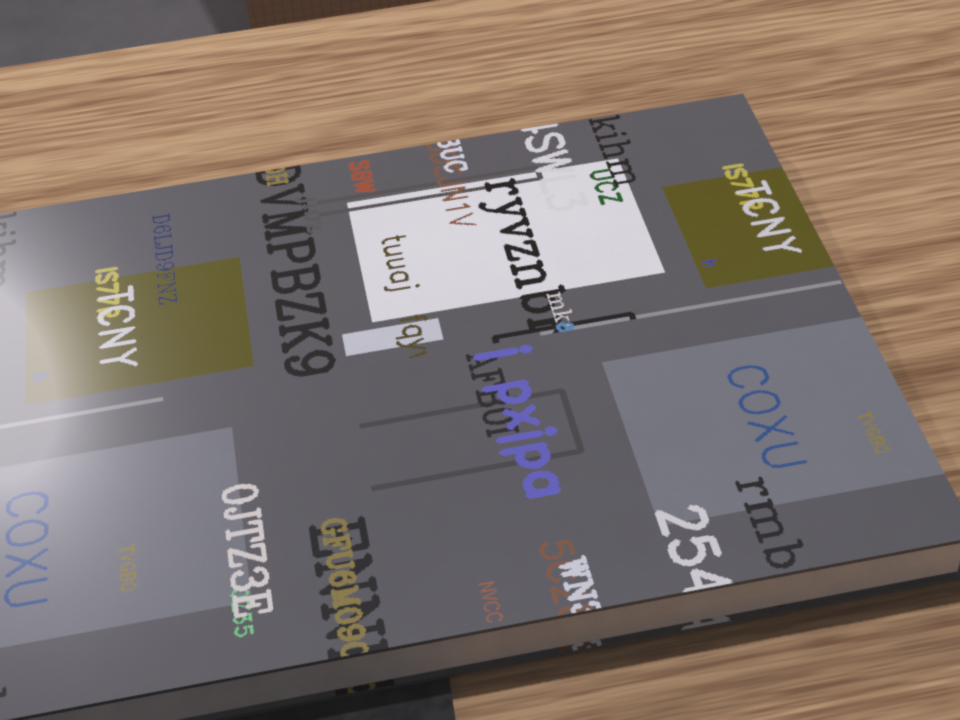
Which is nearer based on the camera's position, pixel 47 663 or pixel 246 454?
pixel 47 663

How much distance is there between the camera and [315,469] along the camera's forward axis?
0.359 metres

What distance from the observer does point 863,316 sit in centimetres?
40.4

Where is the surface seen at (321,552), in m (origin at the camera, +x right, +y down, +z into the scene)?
(-0.032, 0.039, 0.342)

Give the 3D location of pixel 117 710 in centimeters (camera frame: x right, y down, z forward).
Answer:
(-6.9, 6.7, 32.4)

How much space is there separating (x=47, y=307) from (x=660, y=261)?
0.145 meters

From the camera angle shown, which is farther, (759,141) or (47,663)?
(759,141)

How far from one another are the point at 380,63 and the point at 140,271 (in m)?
0.119

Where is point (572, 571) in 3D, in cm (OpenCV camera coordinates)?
(1.8, 4.2, 33.5)

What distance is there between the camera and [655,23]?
1.644 ft

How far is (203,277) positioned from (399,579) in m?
0.107

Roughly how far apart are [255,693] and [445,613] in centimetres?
4.0

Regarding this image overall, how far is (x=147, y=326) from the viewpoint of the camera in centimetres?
39.5

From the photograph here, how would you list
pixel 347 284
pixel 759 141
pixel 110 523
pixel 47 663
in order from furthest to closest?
pixel 759 141 > pixel 347 284 > pixel 110 523 > pixel 47 663

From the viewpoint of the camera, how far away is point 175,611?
0.334 metres

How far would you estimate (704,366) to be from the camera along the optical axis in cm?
37.4

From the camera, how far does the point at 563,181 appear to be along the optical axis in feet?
1.396

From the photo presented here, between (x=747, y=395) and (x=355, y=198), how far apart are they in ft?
0.383

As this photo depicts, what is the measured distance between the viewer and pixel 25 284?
0.409m

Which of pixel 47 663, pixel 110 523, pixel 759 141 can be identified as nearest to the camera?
pixel 47 663

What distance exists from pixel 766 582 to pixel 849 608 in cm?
2.0

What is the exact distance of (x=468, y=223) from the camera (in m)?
0.416
